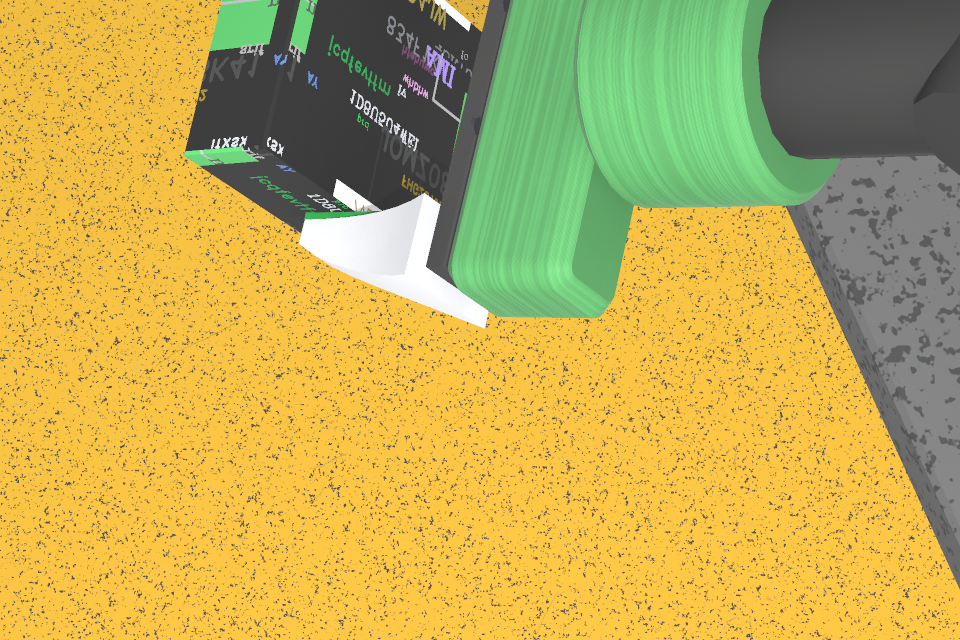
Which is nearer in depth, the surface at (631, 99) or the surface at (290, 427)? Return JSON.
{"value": "surface at (631, 99)"}
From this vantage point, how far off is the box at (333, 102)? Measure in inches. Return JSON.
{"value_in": 23.8}
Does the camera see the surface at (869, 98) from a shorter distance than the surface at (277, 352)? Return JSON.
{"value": true}
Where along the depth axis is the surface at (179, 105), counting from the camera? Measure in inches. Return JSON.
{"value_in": 56.6}
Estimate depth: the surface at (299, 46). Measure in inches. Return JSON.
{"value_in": 23.4}
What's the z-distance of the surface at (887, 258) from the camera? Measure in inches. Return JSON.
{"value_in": 27.8}
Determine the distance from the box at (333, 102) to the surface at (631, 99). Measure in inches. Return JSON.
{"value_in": 3.7}
